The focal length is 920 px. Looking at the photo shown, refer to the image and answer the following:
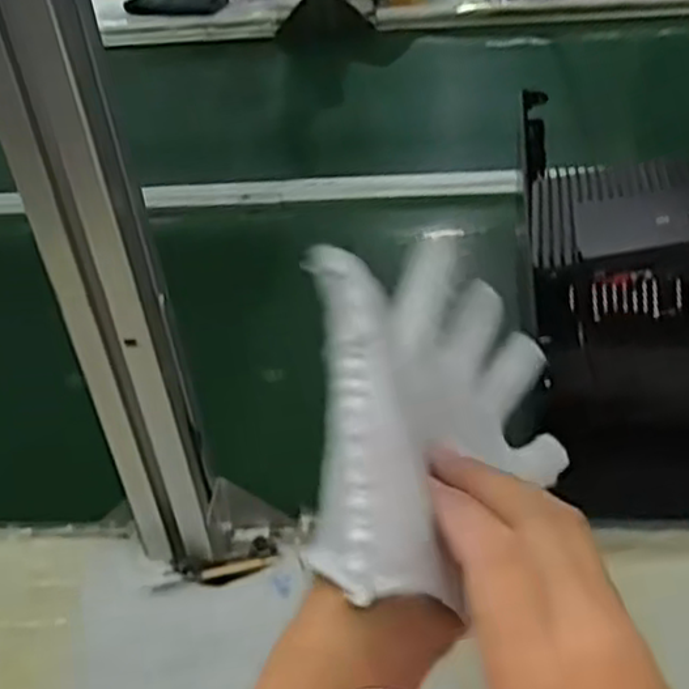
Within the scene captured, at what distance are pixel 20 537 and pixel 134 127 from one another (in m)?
0.64

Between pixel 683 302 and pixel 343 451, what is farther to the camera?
pixel 683 302

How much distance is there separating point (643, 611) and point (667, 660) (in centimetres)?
2.7

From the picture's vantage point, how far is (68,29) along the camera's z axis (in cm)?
36.3

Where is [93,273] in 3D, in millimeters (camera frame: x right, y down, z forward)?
(-117, -33, 430)

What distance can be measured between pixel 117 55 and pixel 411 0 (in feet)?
1.37

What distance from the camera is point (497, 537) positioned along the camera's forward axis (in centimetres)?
28.8

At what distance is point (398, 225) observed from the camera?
0.90m

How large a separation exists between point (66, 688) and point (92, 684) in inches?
0.57

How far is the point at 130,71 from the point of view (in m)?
1.27

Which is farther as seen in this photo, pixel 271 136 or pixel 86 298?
pixel 271 136

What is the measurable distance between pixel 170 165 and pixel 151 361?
682 mm

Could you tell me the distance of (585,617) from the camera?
0.910 ft

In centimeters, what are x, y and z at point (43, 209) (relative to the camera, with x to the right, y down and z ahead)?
(-13.3, -5.9, 40.6)

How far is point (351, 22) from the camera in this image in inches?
48.15

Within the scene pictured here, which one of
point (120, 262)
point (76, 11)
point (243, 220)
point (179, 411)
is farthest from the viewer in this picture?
point (243, 220)

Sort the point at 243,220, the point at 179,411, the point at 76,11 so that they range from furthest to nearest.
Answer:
1. the point at 243,220
2. the point at 179,411
3. the point at 76,11

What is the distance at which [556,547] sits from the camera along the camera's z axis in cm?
29.0

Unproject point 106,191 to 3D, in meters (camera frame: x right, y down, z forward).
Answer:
(-0.103, -0.066, 0.399)

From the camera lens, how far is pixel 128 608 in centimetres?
53.5

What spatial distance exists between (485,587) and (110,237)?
0.23 m

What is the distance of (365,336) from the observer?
298 millimetres

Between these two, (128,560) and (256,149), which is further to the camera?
(256,149)
